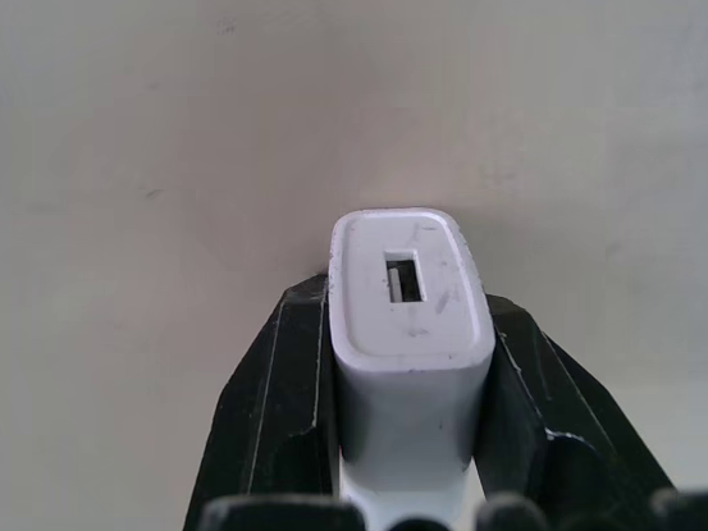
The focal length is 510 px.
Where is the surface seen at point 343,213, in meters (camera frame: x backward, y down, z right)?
(-0.099, -0.010, -0.002)

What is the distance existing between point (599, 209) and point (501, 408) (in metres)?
0.054

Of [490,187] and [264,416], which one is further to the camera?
[490,187]

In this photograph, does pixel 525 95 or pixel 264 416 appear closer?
pixel 264 416

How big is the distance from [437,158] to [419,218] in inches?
0.53

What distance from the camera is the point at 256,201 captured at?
0.096 m

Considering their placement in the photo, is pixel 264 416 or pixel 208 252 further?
pixel 208 252

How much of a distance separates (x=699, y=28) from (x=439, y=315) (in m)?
0.069

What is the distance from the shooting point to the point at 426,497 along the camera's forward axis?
0.284ft

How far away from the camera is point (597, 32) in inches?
3.33

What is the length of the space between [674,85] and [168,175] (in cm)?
9.4

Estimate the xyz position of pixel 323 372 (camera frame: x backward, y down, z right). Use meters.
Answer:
(-0.067, 0.014, -0.004)

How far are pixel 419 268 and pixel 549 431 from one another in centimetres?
3.2

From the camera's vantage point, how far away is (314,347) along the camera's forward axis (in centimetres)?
7.1

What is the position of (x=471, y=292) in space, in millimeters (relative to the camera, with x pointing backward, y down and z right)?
(-78, 4, 18)

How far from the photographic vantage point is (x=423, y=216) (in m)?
0.090

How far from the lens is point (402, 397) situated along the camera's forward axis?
0.071 metres

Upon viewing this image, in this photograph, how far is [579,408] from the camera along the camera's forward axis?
2.52 inches

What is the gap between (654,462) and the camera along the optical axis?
6.1 centimetres

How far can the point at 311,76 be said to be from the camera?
8.5 cm

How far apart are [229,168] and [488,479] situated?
0.068m
